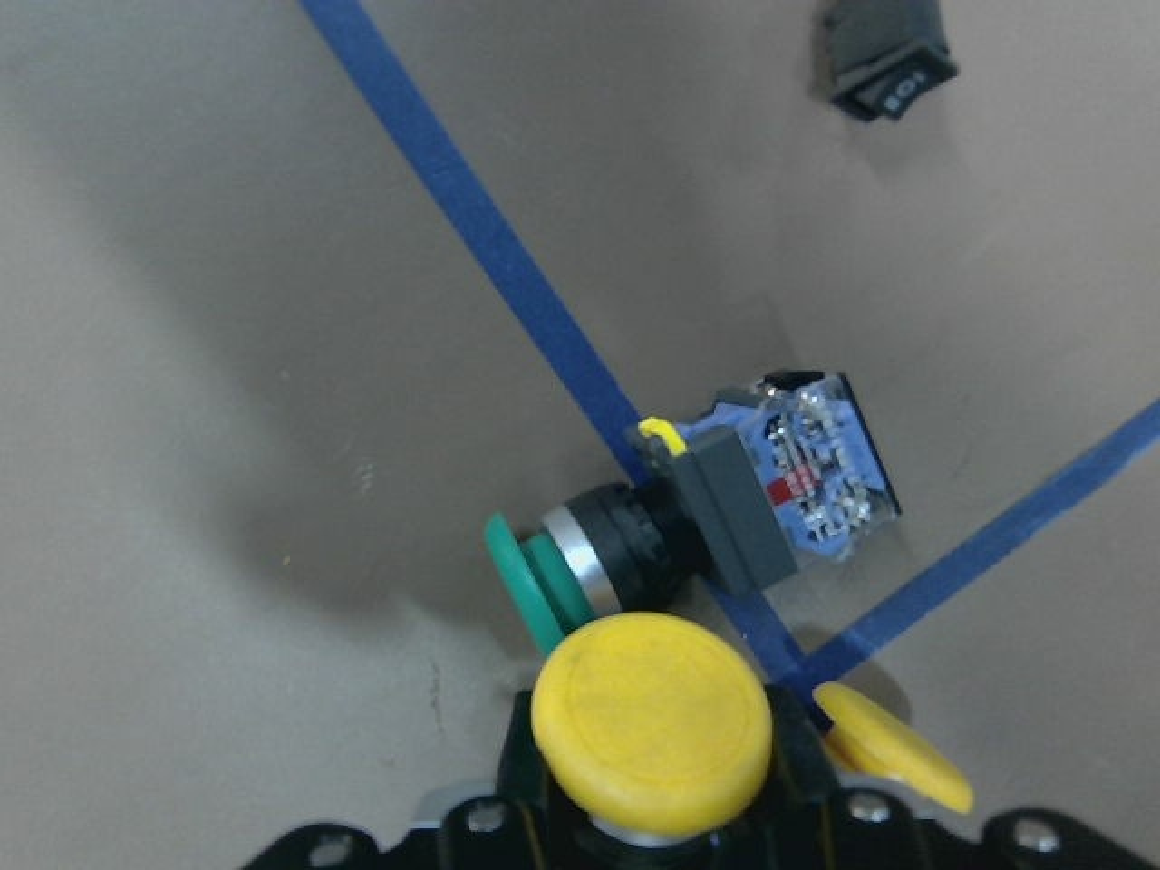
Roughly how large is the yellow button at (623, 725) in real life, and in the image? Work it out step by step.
Real size ≈ 3.8 cm
Endpoints: (533, 725), (771, 725)
Apparent size = 771 - 533 = 238 px
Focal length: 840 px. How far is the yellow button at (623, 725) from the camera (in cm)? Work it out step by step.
Depth = focal length × real size / apparent size = 840 × 3.8 / 238 = 13.4 cm
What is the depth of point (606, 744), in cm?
12.8
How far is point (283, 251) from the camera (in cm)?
17.2
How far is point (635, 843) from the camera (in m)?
0.127
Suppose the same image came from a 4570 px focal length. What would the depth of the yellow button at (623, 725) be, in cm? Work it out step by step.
Depth = focal length × real size / apparent size = 4570 × 3.8 / 238 = 73.0 cm
